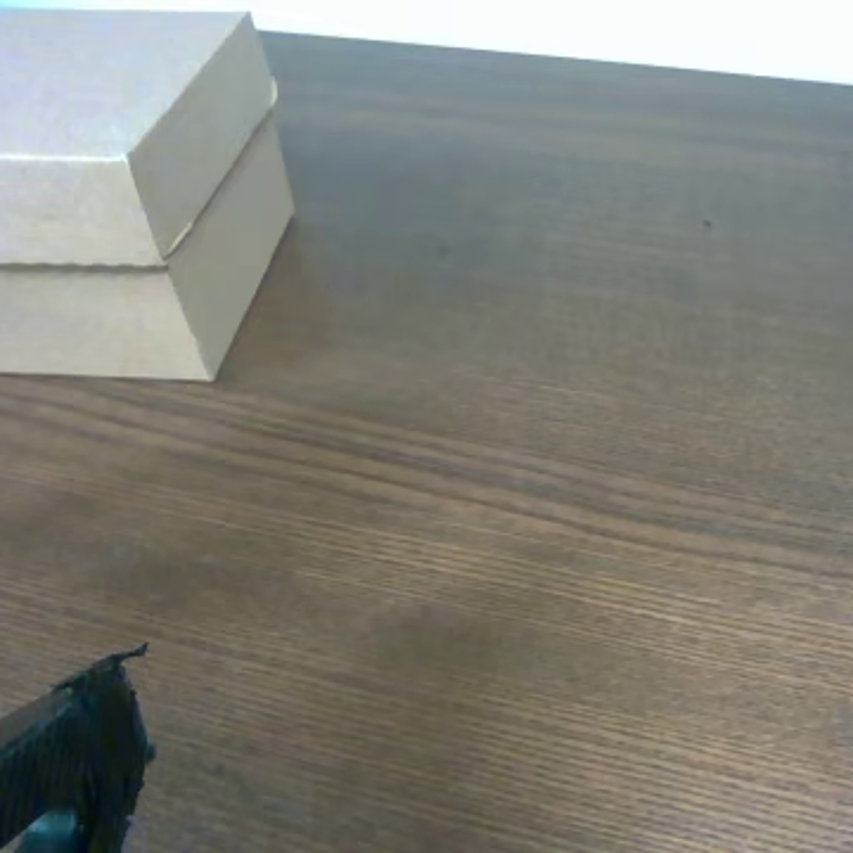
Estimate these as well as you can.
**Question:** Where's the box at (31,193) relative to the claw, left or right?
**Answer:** Left

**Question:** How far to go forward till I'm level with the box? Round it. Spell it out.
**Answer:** Twenty centimetres

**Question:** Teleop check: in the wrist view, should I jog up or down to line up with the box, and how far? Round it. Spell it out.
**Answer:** Up: three centimetres

